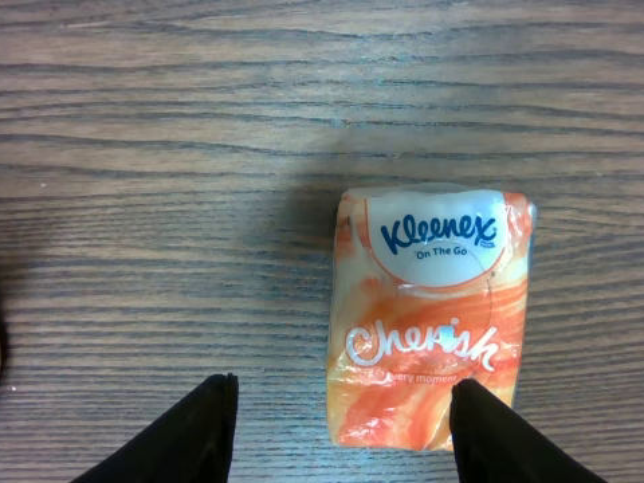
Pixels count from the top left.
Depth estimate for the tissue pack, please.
116 mm
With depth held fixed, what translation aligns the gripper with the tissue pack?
Right 24 mm; up 4 mm
